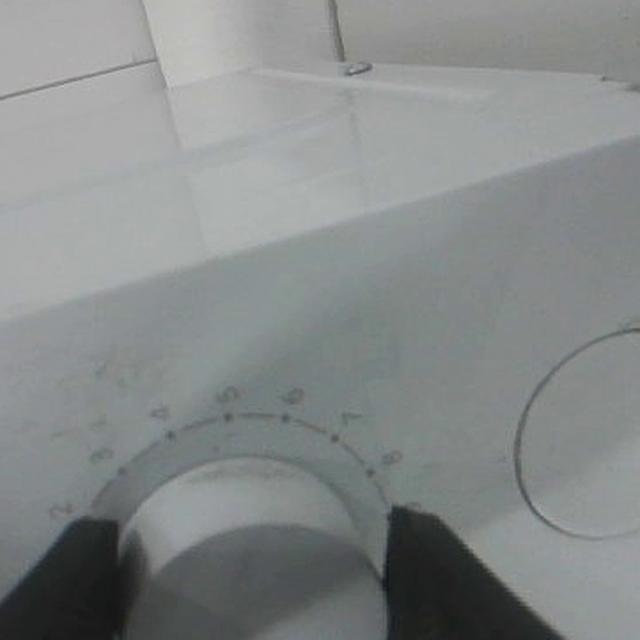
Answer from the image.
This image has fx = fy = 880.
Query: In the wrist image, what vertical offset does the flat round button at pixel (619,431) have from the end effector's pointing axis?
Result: 1.1 cm up
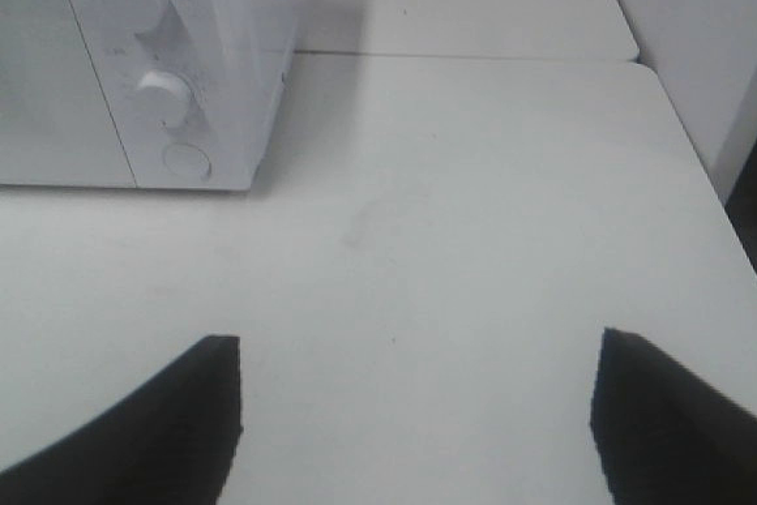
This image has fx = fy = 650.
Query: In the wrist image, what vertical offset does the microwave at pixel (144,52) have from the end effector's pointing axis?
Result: 1.3 cm up
